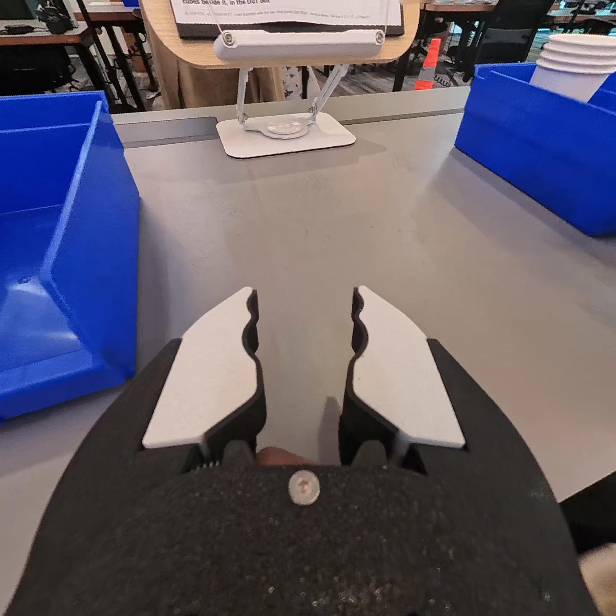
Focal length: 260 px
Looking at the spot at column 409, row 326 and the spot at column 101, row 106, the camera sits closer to the spot at column 409, row 326.
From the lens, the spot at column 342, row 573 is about 3.9 centimetres away.
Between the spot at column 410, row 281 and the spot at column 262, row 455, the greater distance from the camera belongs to the spot at column 410, row 281.
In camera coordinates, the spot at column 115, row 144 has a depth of 26.1 centimetres.
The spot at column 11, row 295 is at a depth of 22.7 centimetres.
